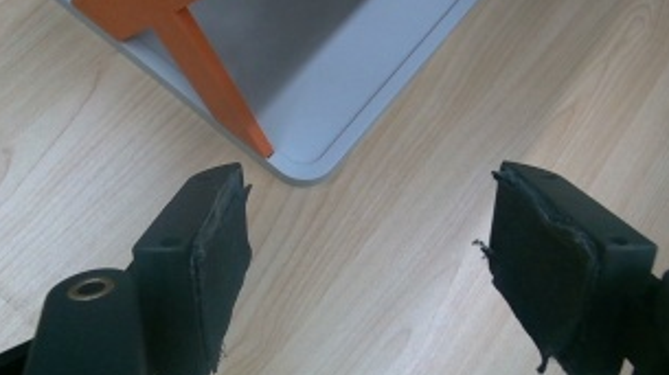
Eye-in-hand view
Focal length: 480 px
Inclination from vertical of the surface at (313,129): 90°
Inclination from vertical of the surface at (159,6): 2°
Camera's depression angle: 69°
